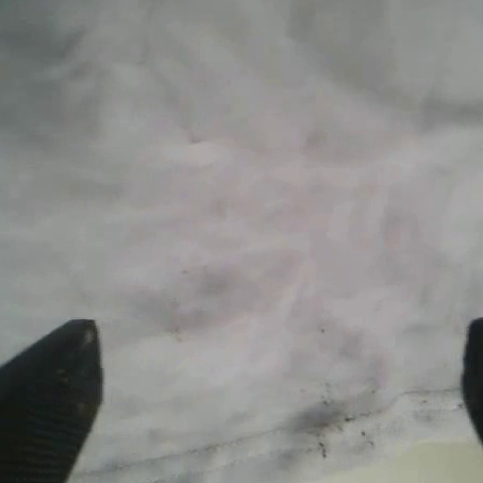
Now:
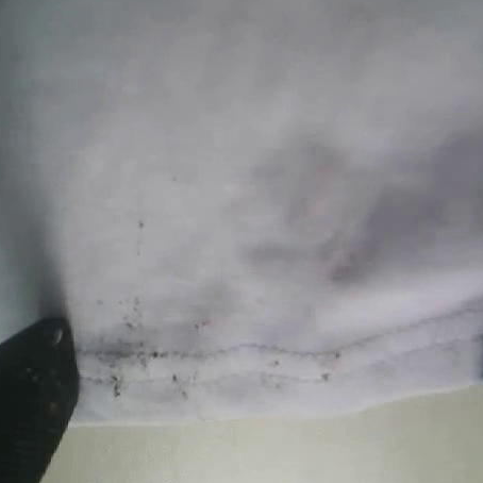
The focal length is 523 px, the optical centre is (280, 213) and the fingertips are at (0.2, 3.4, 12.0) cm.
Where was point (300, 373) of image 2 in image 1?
[442, 406]
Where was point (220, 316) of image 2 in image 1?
[385, 379]
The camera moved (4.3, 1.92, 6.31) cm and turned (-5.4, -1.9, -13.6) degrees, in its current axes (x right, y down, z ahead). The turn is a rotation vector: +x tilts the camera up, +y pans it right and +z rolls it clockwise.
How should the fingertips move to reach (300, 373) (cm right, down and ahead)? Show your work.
Match in image 1: (442, 406)
Lens distortion: small
Without the rotation = (442, 406) rotated by (5.4, 1.9, 13.6) degrees = (412, 387)
Disparity in x = 412 - 300 = 112 px
Pixels from centre = 412 - 280 = 132 px
Depth = (focal length * move right - pixels from centre * move ahead) / disparity = (523 * 4.3 - 132 * 6.31) / 112 = (2248.9 - 832.92) / 112 = 1415.98 / 112 = 12.6 cm
Right of the camera = (x - centre x) * depth / focal length = (300 - 280) * 12.6 / 523 = 0.5 cm
Down from the camera = (y - centre y) * depth / focal length = (373 - 213) * 12.6 / 523 = 3.9 cm
Offset = (right, down, depth) - fingertips = (0.5, 3.9, 12.6) - (0.2, 3.4, 12.0) = (0.3, 0.5, 0.6) cm
Would closing now pinch that exact spot? yes
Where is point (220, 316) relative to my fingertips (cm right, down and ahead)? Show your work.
Match in image 1: (385, 379)
Lens distortion: small
Without the rotation = (385, 379) rotated by (5.4, 1.9, 13.6) degrees = (364, 349)
Disparity in x = 364 - 220 = 144 px
Pixels from centre = 364 - 280 = 84 px
Depth = (focal length * move right - pixels from centre * move ahead) / disparity = (523 * 4.3 - 84 * 6.31) / 144 = (2248.9 - 530.04) / 144 = 1718.86 / 144 = 11.9 cm
Right of the camera = (x - centre x) * depth / focal length = (220 - 280) * 11.9 / 523 = -1.4 cm
Down from the camera = (y - centre y) * depth / focal length = (316 - 213) * 11.9 / 523 = 2.3 cm
Offset = (right, down, depth) - fingertips = (-1.4, 2.3, 11.9) - (0.2, 3.4, 12.0) = (-1.6, -1.1, -0.1) cm
Would closing now pinch that exact spot? yes
